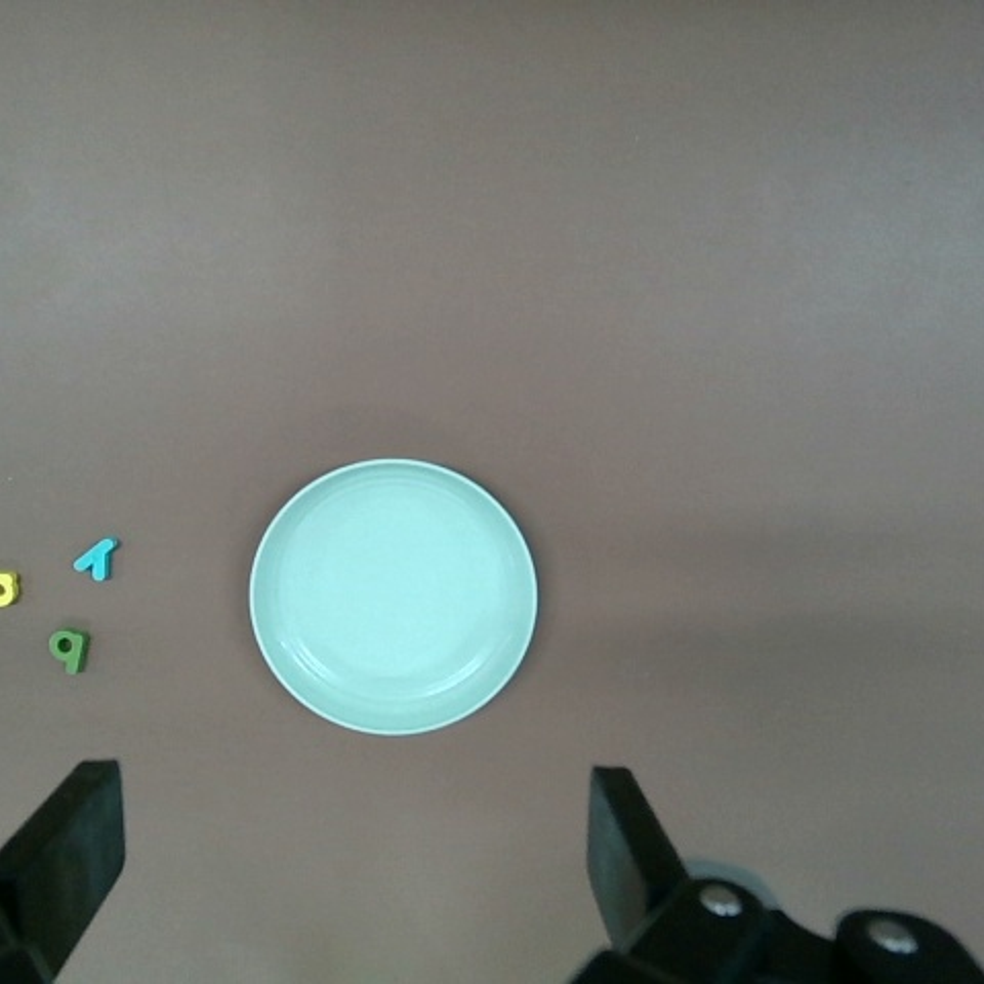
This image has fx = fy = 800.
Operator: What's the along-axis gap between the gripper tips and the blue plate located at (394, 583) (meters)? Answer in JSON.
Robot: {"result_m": 0.398}
